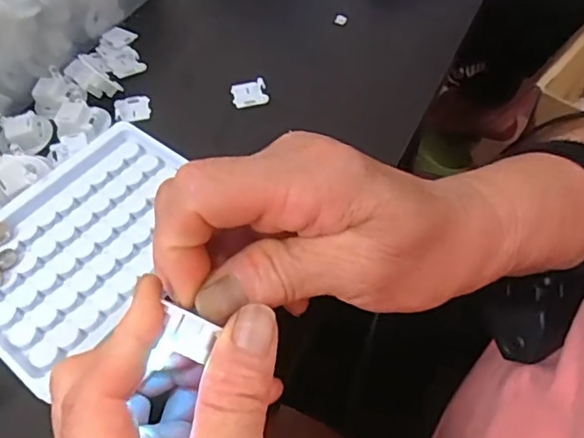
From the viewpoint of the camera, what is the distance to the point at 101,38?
39.2cm

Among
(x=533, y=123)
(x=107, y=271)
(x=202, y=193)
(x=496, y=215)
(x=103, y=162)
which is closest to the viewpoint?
(x=202, y=193)

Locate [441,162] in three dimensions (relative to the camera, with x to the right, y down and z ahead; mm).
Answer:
(324, -122, 1264)

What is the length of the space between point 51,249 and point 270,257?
13.4 cm

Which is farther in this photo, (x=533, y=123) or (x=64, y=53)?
(x=533, y=123)

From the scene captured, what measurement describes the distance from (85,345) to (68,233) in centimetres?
6.3

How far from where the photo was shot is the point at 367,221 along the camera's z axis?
19.0cm

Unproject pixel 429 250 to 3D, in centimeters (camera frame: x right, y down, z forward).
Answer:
(4.7, 1.1, 20.0)

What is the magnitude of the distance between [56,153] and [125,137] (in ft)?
0.138

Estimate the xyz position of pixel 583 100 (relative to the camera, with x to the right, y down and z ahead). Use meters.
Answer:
(0.399, -0.162, 0.808)

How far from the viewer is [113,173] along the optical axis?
1.014ft

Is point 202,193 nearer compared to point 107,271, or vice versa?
point 202,193

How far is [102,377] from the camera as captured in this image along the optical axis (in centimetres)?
18.0

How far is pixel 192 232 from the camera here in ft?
0.630

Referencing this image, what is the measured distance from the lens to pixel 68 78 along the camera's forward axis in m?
0.368

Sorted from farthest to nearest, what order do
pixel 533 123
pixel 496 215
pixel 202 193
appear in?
pixel 533 123 > pixel 496 215 > pixel 202 193

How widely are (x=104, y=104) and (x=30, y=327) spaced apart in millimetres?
164

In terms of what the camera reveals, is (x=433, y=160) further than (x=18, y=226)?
Yes

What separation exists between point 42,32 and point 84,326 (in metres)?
0.193

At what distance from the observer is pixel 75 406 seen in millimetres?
174

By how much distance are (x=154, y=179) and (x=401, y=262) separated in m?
0.161

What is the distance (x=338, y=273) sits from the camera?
0.644 feet

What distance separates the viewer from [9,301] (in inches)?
10.32
